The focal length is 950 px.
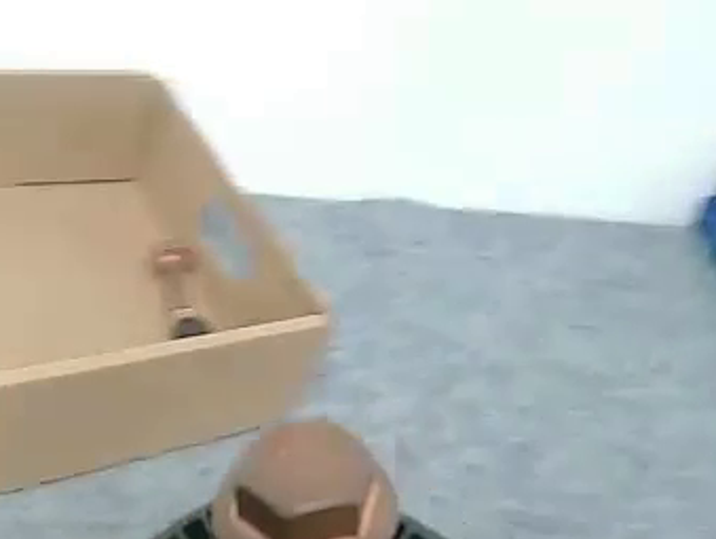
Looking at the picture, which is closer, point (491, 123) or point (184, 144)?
point (184, 144)

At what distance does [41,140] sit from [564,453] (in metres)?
0.313

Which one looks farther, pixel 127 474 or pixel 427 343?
pixel 427 343

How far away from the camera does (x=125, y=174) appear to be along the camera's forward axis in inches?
20.88

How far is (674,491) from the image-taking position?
19.68 inches

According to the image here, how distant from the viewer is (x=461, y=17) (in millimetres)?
549

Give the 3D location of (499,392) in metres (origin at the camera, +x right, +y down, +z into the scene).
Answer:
(0.077, 0.066, 0.512)

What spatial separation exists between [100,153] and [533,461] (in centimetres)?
27.9

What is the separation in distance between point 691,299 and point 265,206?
0.303 meters

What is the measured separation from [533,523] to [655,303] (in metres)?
0.241

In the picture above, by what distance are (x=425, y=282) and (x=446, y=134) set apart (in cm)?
9.9

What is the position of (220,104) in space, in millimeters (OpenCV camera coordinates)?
(-76, -90, 535)

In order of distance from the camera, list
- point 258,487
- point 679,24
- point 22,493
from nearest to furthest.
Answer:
1. point 258,487
2. point 22,493
3. point 679,24

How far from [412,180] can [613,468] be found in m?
0.226

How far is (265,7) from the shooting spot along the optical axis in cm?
50.5

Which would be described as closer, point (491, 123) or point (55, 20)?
point (55, 20)

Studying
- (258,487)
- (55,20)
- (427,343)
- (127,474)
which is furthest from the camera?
(427,343)

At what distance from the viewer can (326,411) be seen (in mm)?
457

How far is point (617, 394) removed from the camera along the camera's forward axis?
54.6 centimetres

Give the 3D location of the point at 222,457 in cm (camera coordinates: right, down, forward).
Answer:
(-6.0, 8.3, 41.4)

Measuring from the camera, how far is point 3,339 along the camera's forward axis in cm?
42.1

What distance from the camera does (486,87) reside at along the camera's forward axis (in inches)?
23.12

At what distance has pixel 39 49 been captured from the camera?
481mm
